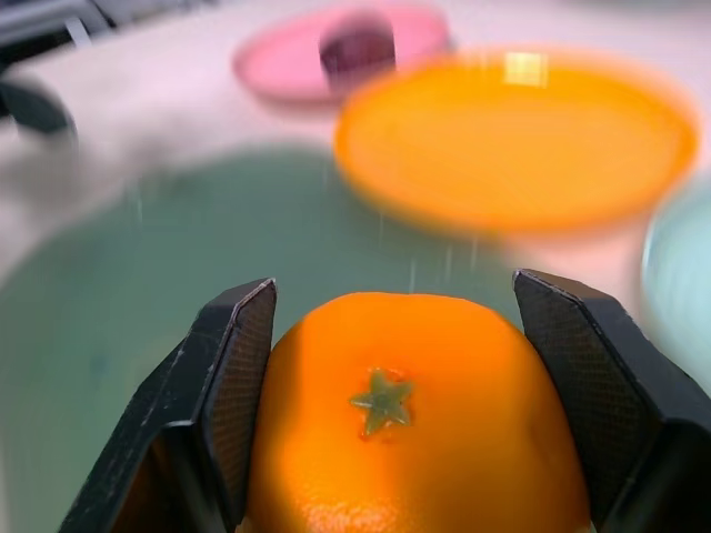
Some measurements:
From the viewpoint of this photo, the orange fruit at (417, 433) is 0.069 meters away.
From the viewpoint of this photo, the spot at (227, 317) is 0.075 meters away.
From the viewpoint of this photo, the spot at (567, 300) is 0.077 meters away.
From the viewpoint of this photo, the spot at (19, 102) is 0.212 meters away.
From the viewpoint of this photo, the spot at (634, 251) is 0.192 meters away.
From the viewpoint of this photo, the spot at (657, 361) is 0.061 meters away.
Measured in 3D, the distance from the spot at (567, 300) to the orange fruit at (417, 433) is 0.035 meters.
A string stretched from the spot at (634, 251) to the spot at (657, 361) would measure 0.156 meters.
